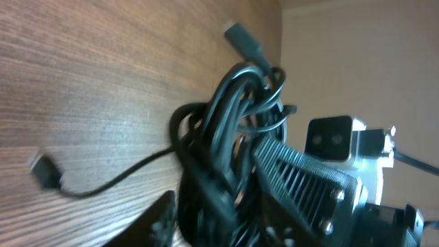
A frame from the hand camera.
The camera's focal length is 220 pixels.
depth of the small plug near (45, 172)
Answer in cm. 18.1 cm
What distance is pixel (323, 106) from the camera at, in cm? 76.2 cm
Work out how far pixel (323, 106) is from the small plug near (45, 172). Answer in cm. 77.4 cm
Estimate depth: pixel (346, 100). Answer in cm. 73.0 cm
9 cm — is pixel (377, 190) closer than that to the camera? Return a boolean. false
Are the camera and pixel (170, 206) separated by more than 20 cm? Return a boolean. false
